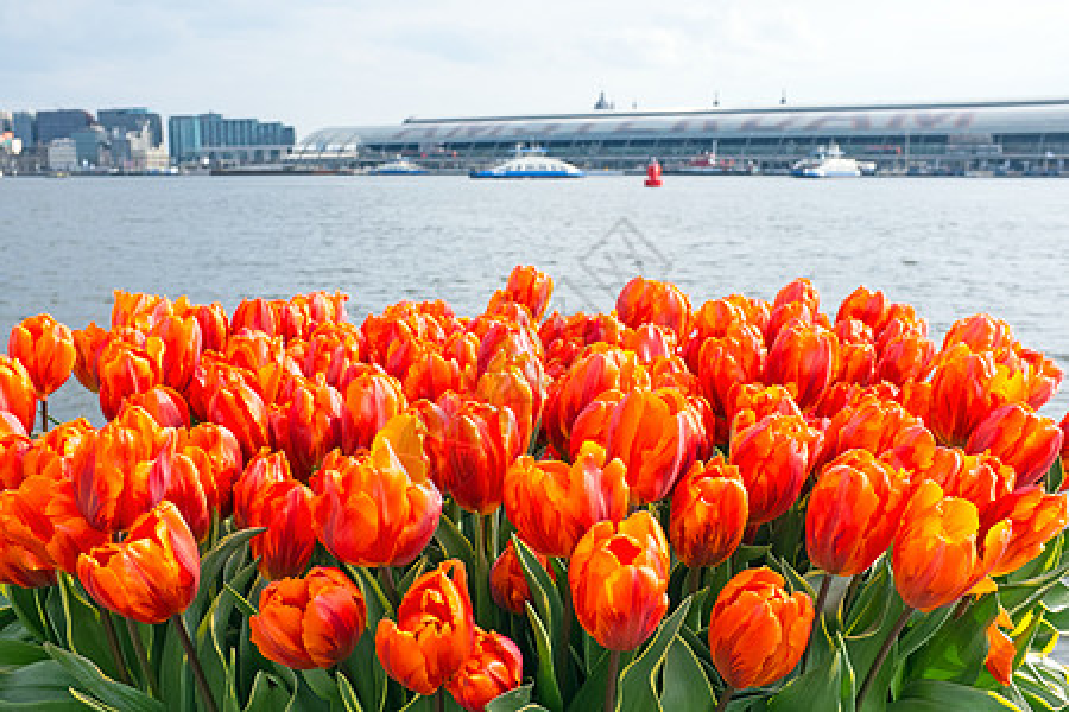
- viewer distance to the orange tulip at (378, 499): 77 cm
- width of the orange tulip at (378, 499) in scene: 6 cm
